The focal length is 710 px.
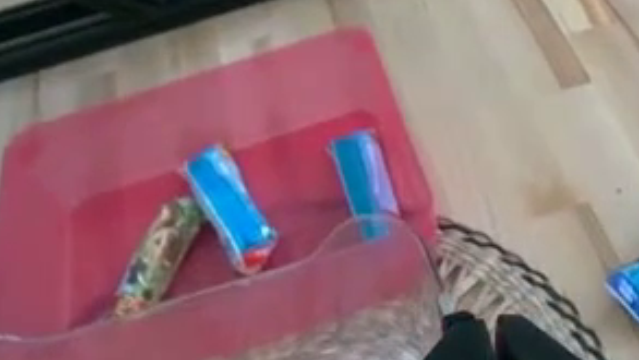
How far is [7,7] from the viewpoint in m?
0.697

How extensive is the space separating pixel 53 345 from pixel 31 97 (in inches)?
12.53

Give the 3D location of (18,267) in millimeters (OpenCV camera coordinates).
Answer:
(-177, 53, 456)

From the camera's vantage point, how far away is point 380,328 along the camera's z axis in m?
0.416

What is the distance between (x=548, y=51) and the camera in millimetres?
525

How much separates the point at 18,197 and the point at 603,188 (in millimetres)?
373

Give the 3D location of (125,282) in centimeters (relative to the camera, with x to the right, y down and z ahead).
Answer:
(-11.6, 6.3, 45.4)

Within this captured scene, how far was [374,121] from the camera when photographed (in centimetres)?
51.4

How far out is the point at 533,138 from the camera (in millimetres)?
479

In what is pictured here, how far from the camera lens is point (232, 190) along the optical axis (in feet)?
1.576

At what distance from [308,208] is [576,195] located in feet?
0.585

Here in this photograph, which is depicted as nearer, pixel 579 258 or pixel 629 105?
pixel 579 258

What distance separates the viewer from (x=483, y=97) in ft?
1.685

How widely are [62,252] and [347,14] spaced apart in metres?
0.289

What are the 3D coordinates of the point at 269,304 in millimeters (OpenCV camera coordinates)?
(-26, 67, 390)

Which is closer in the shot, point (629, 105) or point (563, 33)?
point (629, 105)

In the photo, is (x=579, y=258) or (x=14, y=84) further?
(x=14, y=84)

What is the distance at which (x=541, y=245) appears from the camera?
1.396ft

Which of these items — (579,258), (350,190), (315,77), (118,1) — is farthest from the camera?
(118,1)

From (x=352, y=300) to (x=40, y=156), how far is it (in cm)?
24.3

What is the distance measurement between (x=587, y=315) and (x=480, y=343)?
0.333 m

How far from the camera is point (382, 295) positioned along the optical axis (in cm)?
41.5

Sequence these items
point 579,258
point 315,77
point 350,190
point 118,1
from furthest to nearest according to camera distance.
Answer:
point 118,1 → point 315,77 → point 350,190 → point 579,258
